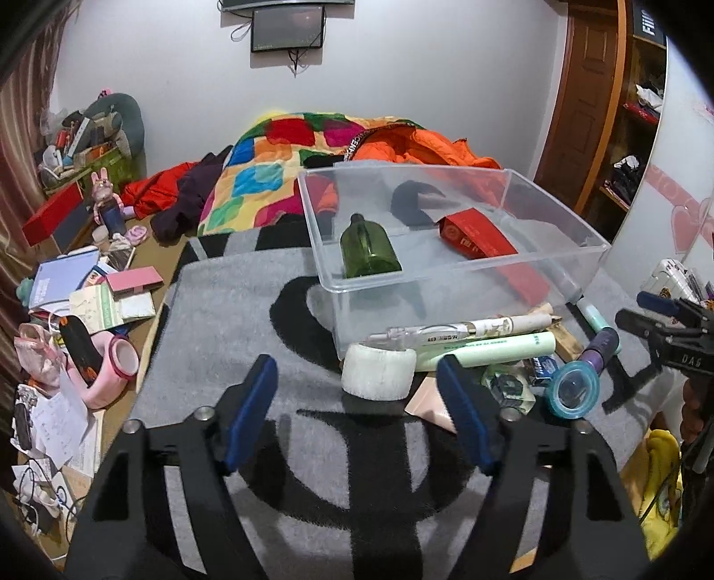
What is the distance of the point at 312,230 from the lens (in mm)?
155

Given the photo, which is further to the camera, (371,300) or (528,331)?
(528,331)

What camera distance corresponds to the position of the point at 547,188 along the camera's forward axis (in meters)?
1.838

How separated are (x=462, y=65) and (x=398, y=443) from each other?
2091mm

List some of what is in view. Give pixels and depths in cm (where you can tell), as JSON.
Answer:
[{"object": "clear bin", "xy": [594, 254]}, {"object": "white tape roll", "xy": [378, 371], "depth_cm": 12.7}, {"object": "grey blanket", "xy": [214, 312], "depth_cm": 19.7}]

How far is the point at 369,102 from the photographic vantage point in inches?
57.08

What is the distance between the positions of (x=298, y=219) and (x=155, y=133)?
1643 mm

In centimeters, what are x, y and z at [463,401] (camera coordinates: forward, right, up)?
(7.8, 3.4, -3.6)

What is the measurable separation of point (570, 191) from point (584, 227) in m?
2.132

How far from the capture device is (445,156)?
0.497 m

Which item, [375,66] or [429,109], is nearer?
[375,66]

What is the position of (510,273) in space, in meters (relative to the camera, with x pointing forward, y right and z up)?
(0.151, 0.095, 0.009)

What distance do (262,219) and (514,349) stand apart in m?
0.468

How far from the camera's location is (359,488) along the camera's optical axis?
0.367ft

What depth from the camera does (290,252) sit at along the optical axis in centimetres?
25.3

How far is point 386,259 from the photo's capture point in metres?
0.194

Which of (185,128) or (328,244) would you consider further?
(185,128)

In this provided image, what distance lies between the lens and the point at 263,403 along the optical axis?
87mm
